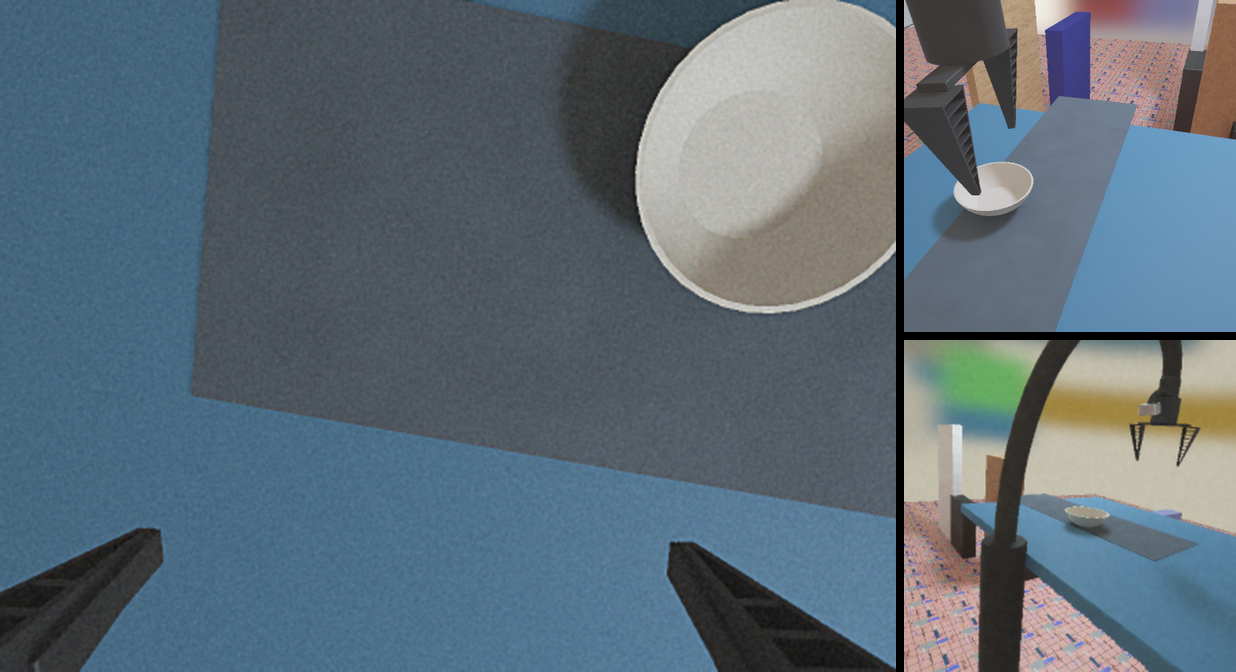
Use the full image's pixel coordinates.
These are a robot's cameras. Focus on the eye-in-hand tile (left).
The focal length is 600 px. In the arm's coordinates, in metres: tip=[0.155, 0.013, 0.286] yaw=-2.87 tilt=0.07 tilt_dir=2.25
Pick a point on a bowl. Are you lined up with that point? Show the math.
Bowl: at (776, 158)
Spot straight below the gripper: (435, 319)
Gap right in the image ≈ 0.160 m
Gap up in the image ≈ 0.082 m
Image right, in the arm's axes = (cos(yaw), sin(yaw)) = (cos(-2.87), sin(-2.87)) = (-0.963, -0.268)
Image up, in the arm's axes = (-sin(yaw), cos(yaw)) = (0.268, -0.963)
Move = gap right × image right + gap up × image up = 0.160 × (-0.963, -0.268) + 0.082 × (0.268, -0.963) = (-0.132, -0.122) m
Target = tip + move = (0.155, 0.013) + (-0.132, -0.122) = (0.023, -0.109) m
Length of the move = √((-0.132)² + (-0.122)²) = 0.180 m
Lined up (within 0.02 m)? 0.180 ≥ 0.02, so no
